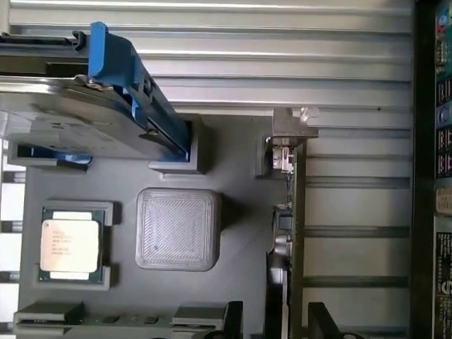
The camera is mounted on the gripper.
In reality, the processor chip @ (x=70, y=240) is 4.3 cm wide.
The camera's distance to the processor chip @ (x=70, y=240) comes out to 23.7 cm.
